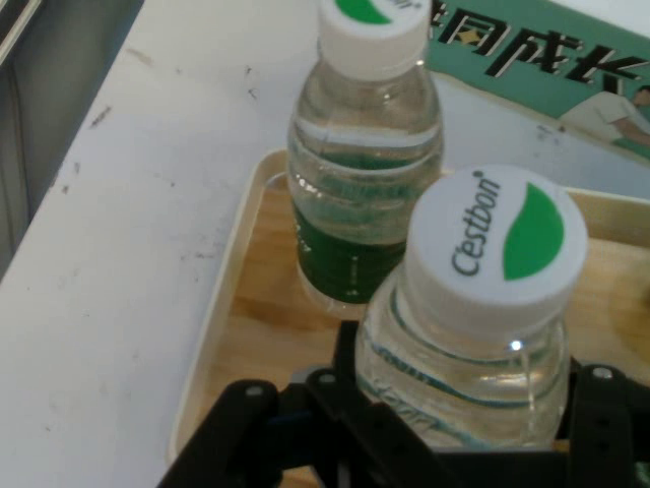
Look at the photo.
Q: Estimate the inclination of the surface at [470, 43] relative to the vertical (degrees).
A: 1
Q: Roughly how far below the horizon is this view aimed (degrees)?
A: 63
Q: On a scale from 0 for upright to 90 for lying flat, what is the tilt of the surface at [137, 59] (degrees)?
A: 90
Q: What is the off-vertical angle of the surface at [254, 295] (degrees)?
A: 89
